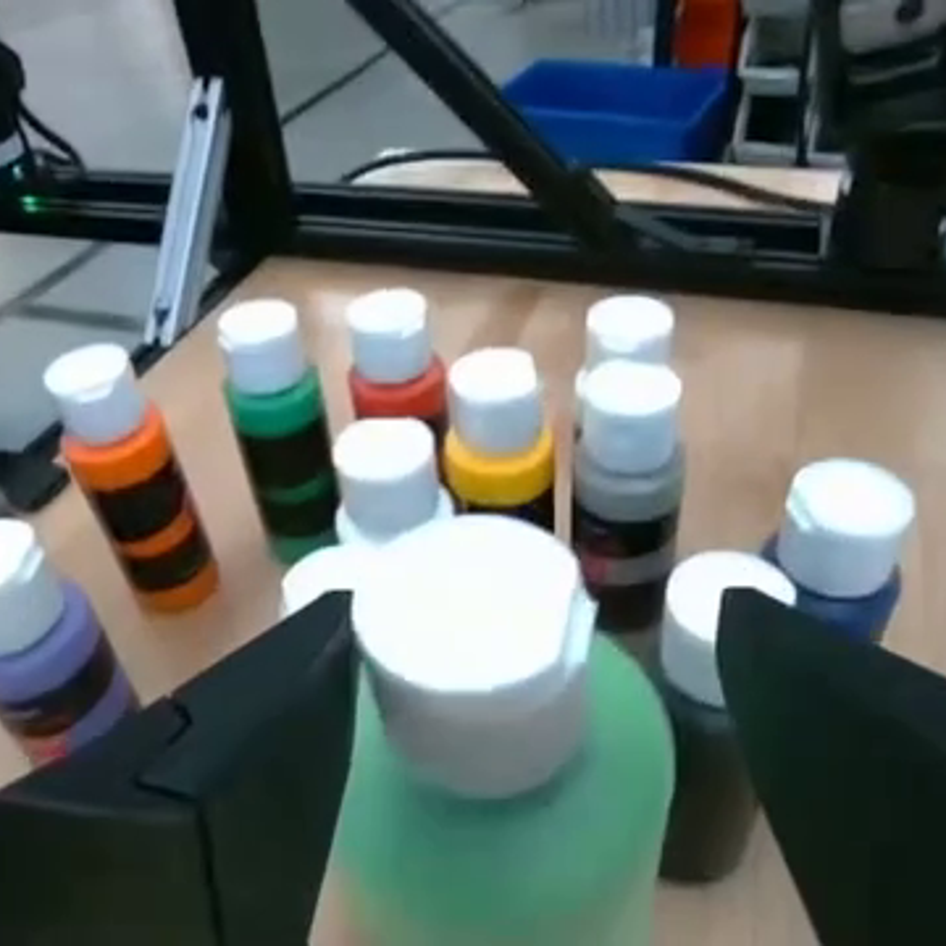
Ignore everything else; how wide is the white cap in inches? 1.0
Guess how far the white cap is from the lens. [inches] 3.7
Straight-line distance, the tall green paint bottle seen at (503, 787) to the white cap seen at (463, 618) in inches? 0.8
